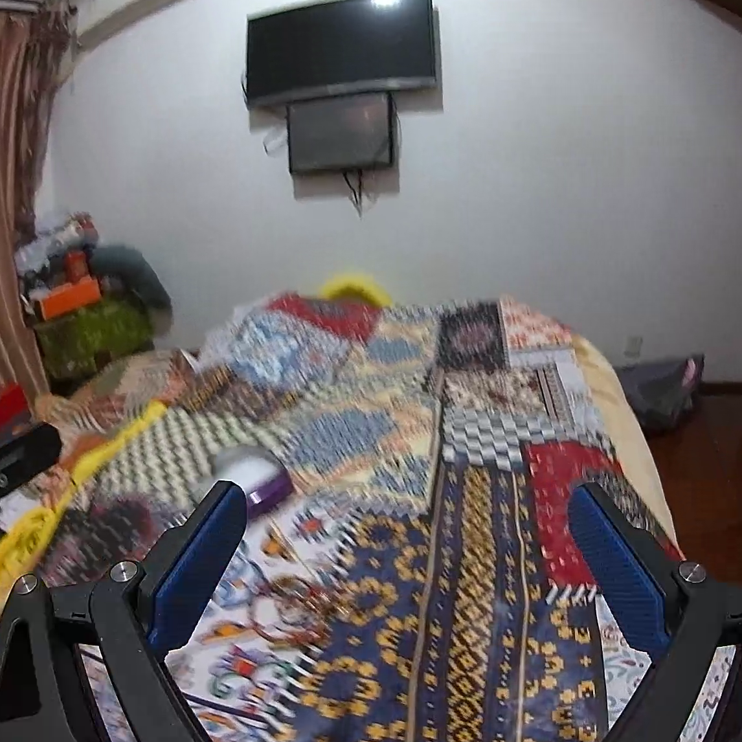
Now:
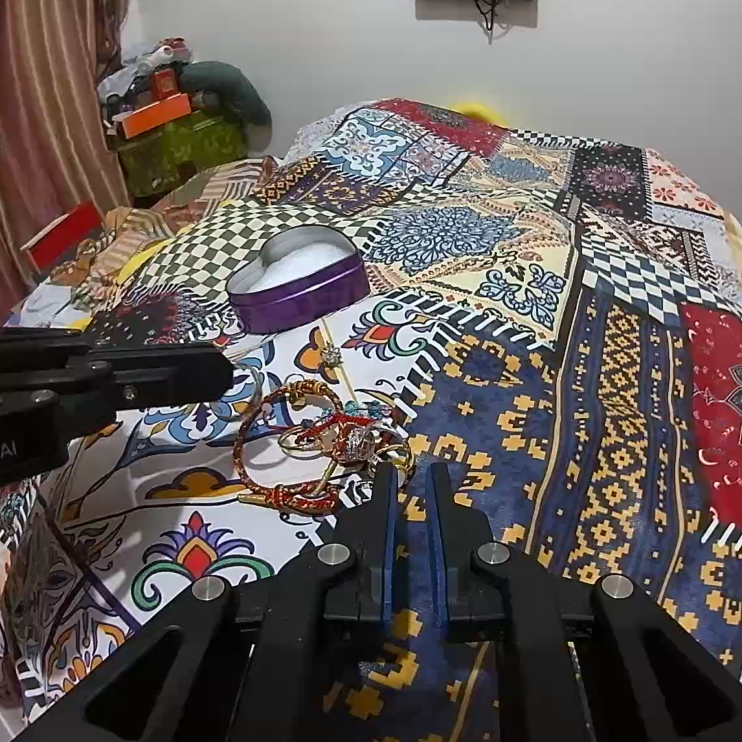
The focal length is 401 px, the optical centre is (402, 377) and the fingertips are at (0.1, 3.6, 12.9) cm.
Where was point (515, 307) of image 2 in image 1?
[396, 489]
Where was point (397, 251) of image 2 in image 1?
[309, 456]
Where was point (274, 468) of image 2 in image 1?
[272, 617]
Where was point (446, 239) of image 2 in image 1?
[342, 440]
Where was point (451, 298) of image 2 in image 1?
[353, 492]
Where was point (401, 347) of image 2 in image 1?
[328, 532]
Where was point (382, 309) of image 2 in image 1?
[309, 507]
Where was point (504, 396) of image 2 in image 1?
[395, 549]
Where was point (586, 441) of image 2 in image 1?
[450, 564]
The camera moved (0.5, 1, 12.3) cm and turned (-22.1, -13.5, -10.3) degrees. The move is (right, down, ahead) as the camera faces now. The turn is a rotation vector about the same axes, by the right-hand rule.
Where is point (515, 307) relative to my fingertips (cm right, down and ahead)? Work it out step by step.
In image 1: (396, 489)
Lens distortion: too large to triangulate
Depth by eye: about 22.9 cm
Right of the camera: about 6.7 cm
Down from the camera: about -4.2 cm
From the fingertips = (right, down, depth) - fingertips = (6.7, -4.2, 22.9) - (0.1, 3.6, 12.9) = (6.6, -7.8, 10.0) cm
Would the fingertips close on that exact spot? no
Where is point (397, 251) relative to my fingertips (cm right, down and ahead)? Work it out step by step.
In image 1: (309, 456)
Lens distortion: too large to triangulate
Depth by eye: about 31.5 cm
Right of the camera: about -0.4 cm
Down from the camera: about -10.3 cm
From the fingertips = (right, down, depth) - fingertips = (-0.4, -10.3, 31.5) - (0.1, 3.6, 12.9) = (-0.5, -13.9, 18.6) cm
Would the fingertips close on that exact spot? no
